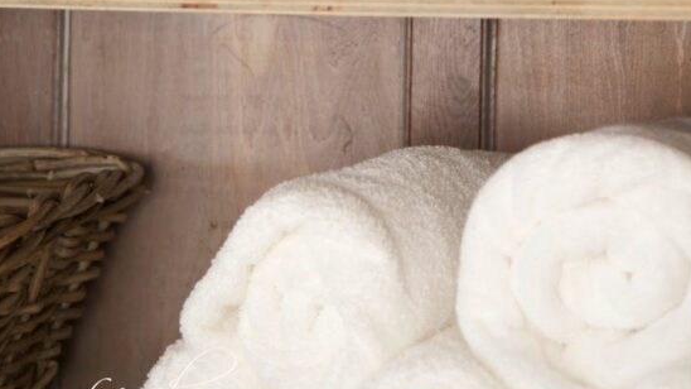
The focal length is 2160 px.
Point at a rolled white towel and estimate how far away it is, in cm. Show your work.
Location: (339, 272)
Edge pixels: (196, 345), (494, 155)
Size in pixels = √((494 - 196)² + (345 - 155)²) = 353 px
True size ≈ 18.6 cm
Distance = focal length · true size / size in pixels = 2160 · 18.6 / 353 = 113.8 cm
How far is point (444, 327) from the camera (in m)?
1.141
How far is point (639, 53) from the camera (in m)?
1.338
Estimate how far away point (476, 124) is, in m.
1.348
